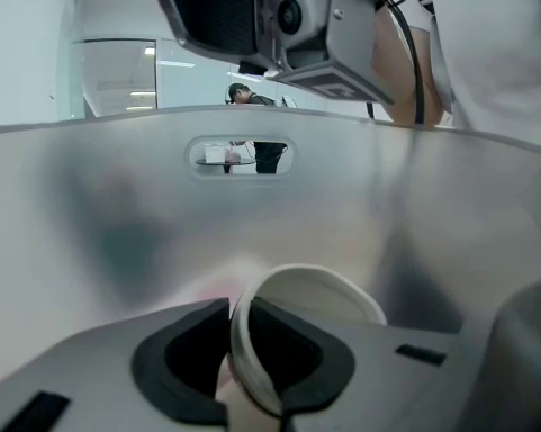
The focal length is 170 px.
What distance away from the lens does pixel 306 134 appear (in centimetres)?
12.6

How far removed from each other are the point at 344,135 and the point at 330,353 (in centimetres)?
14.8

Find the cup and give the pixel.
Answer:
(315, 296)

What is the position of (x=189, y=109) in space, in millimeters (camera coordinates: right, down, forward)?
(-54, -76, 99)

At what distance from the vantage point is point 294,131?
12.2cm

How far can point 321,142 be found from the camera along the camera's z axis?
0.131 m

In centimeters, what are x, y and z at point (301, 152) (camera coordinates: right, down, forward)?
(2.5, -4.9, 13.1)

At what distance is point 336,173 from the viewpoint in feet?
0.474

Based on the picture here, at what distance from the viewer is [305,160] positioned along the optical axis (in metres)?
0.134

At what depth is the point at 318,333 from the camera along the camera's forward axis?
2.73 inches

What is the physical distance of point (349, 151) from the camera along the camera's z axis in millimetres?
140

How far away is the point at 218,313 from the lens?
0.087m
